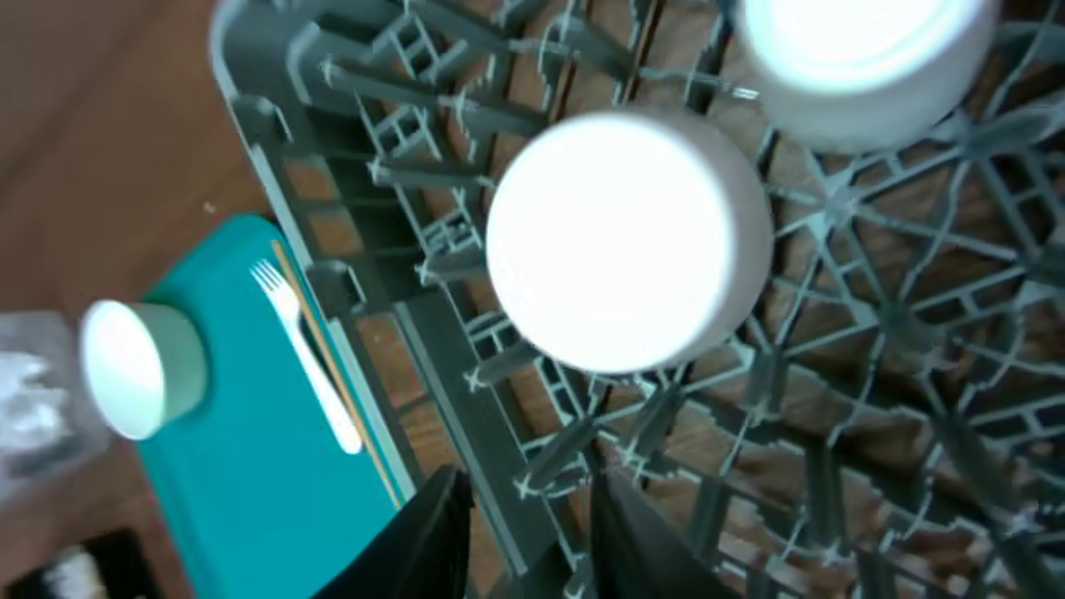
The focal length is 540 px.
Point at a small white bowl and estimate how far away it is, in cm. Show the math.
Position in the image: (142, 348)
Opposite edges: (112, 301), (172, 420)
Size in pixels = sqrt((172 - 112)^2 + (420 - 301)^2) = 133 px
Actual size: about 11.0 cm
Depth = focal length * actual size / size in pixels = 540 * 11.0 / 133 = 44.7 cm
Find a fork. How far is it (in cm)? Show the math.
Position in the image: (283, 298)
Opposite edges: (262, 262), (359, 449)
Size in pixels = sqrt((359 - 262)^2 + (449 - 262)^2) = 211 px
Actual size: about 16.2 cm
Depth = focal length * actual size / size in pixels = 540 * 16.2 / 211 = 41.5 cm
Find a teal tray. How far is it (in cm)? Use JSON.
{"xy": [275, 504], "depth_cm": 46.2}
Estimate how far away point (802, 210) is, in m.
0.25
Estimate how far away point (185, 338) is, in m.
0.46
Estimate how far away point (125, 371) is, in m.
0.46
